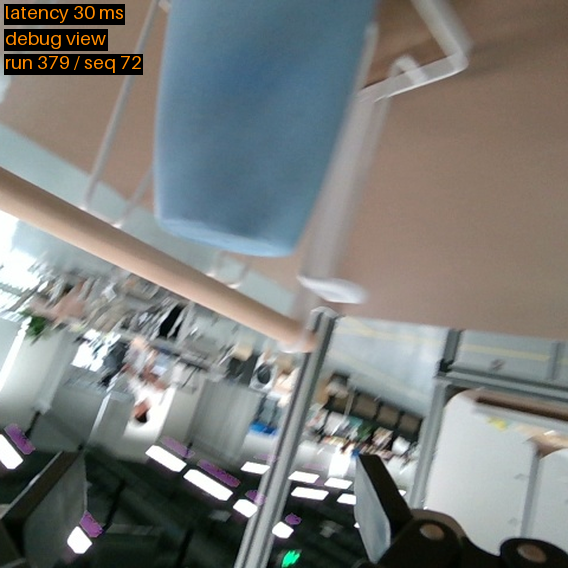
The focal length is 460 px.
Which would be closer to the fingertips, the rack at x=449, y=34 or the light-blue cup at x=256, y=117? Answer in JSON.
{"value": "light-blue cup"}

